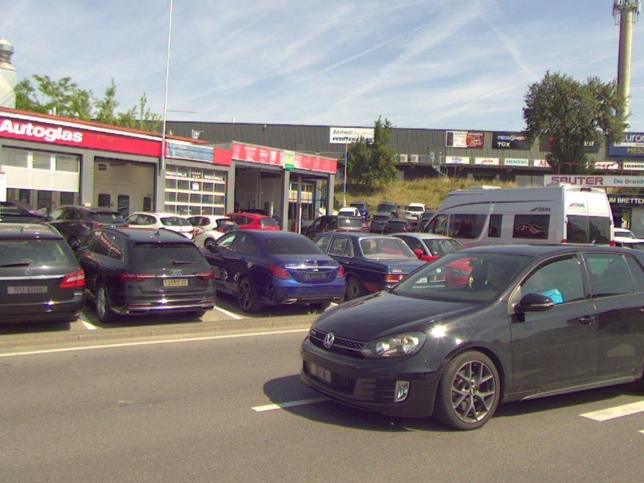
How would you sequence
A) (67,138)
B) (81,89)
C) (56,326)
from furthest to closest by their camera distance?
1. (81,89)
2. (67,138)
3. (56,326)

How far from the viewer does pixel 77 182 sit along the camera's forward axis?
24174mm

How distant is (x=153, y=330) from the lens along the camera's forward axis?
880 centimetres

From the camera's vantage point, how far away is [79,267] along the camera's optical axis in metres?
9.02

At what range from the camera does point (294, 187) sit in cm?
4014

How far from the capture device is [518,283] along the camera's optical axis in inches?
273

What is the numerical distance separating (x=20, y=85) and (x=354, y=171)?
40.4m

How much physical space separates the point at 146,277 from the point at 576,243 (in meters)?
10.6

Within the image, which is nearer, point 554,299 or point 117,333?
point 554,299

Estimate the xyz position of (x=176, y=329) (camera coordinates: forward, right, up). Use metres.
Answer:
(9.07, -2.17, -1.26)

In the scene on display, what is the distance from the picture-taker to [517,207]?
1556cm

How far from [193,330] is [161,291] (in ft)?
2.85

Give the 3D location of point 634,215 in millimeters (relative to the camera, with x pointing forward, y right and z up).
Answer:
(35935, 17960, 1448)

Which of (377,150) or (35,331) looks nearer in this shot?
(35,331)

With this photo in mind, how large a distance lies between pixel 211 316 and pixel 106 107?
41.6 meters

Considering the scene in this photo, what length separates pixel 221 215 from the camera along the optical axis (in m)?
25.2

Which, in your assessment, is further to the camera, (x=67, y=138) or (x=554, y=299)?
(x=67, y=138)

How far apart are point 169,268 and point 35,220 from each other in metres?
2.61

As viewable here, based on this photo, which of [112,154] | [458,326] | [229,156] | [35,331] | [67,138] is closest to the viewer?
[458,326]

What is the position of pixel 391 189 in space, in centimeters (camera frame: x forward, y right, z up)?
(7151, 807, 579)

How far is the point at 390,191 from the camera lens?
70588mm

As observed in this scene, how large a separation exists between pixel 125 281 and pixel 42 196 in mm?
22568

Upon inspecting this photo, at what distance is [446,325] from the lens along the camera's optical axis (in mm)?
5162
